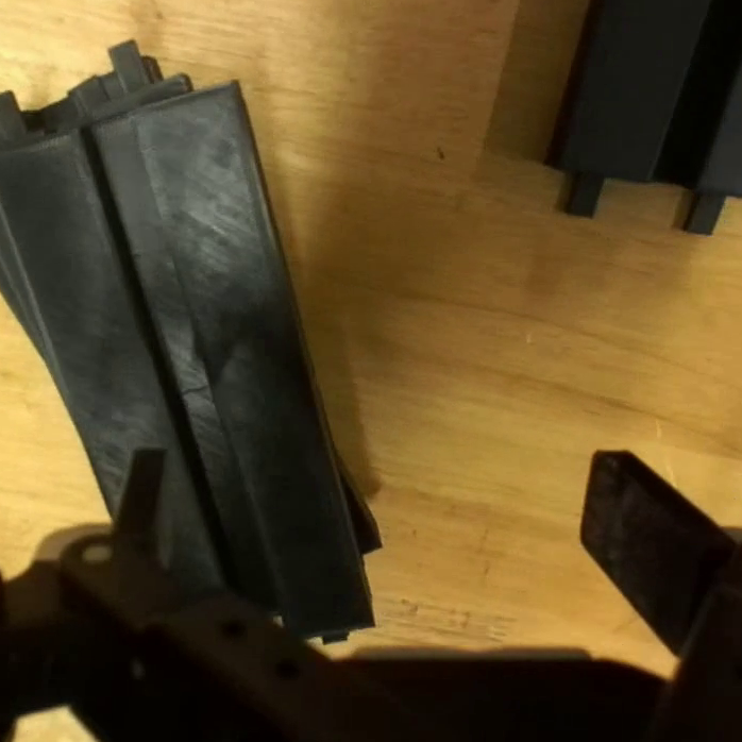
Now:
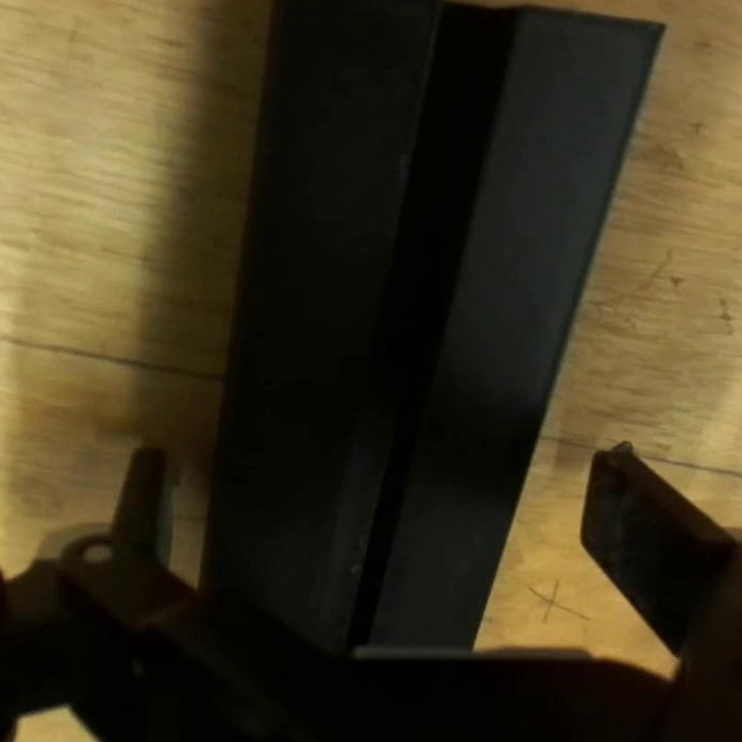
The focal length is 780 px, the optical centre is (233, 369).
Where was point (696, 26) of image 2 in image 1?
out of view
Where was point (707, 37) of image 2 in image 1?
out of view
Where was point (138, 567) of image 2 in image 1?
on the gripper
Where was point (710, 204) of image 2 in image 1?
out of view
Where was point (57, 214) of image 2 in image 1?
out of view
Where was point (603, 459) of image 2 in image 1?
on the gripper
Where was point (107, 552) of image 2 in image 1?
on the gripper
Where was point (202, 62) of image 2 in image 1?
out of view
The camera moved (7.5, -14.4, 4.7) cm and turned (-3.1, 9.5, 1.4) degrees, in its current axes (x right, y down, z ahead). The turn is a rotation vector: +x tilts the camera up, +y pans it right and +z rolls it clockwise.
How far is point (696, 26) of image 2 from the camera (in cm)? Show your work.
In image 1: out of view, so can't triangulate
Estimated depth: about 13.9 cm
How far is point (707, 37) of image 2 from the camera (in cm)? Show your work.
In image 1: out of view, so can't triangulate
Estimated depth: about 14.0 cm
